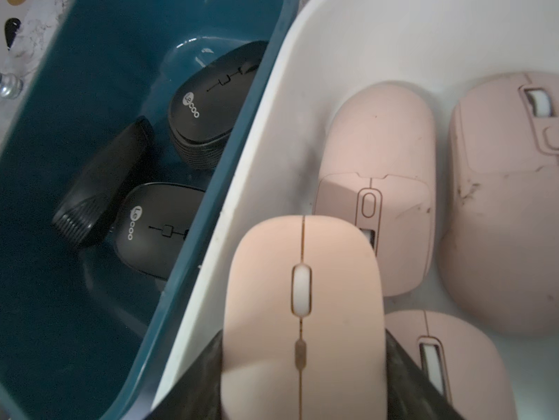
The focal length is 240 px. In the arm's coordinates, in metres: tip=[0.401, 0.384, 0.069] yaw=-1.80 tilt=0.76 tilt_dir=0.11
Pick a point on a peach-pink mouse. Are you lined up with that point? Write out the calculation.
Peach-pink mouse: at (302, 292)
Going straight down, the gripper lands at: (304, 343)
Gap right in the picture ≈ 0.005 m
Gap up in the picture ≈ 0.021 m
Picture right, in the arm's axes = (cos(yaw), sin(yaw)) = (cos(-1.80), sin(-1.80)) = (-0.227, -0.974)
Picture up, in the arm's axes = (-sin(yaw), cos(yaw)) = (0.974, -0.227)
Move = gap right * picture right + gap up * picture up = 0.005 * (-0.227, -0.974) + 0.021 * (0.974, -0.227) = (0.019, -0.010) m
New position = tip + move = (0.401, 0.384) + (0.019, -0.010) = (0.420, 0.374) m
Length of the move = sqrt(0.019^2 + (-0.010)^2) = 0.021 m
Lined up (within 0.02 m)? 0.021 >= 0.02, so no
